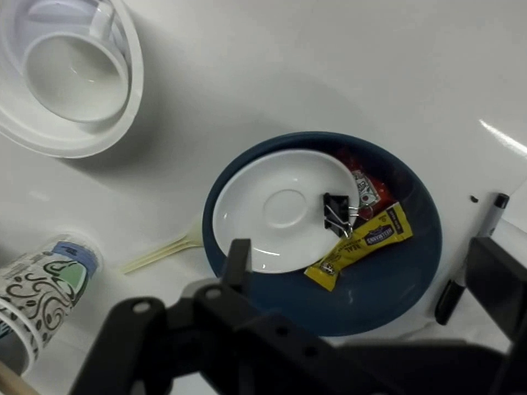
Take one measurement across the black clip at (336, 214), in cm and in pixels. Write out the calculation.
Actual span ~ 3.6 cm
Opposite edges: (336, 194), (338, 236)
Span in the image = sqrt((338 - 336)**2 + (236 - 194)**2) = 42 px
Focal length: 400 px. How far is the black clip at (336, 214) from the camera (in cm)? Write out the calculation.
Depth = focal length * actual span / span in the image = 400 * 3.6 / 42 = 34.3 cm
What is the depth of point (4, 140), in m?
0.373
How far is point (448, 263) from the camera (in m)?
0.355
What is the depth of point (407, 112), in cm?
30.5
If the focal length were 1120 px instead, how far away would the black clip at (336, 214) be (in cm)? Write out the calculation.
Depth = focal length * actual span / span in the image = 1120 * 3.6 / 42 = 96.0 cm
